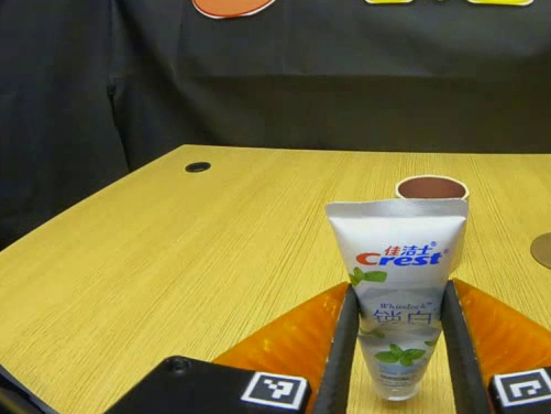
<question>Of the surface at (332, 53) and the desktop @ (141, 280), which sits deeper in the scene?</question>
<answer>The surface at (332, 53)</answer>
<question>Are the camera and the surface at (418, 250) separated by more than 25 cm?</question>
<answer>No</answer>
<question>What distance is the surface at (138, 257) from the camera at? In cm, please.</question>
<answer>Roughly 44.2 cm</answer>
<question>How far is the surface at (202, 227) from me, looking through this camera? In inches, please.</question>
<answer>Roughly 19.5 in</answer>
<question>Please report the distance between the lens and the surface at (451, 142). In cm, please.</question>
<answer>Roughly 60.7 cm</answer>
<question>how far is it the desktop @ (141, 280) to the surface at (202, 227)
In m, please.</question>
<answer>Roughly 0.134 m</answer>
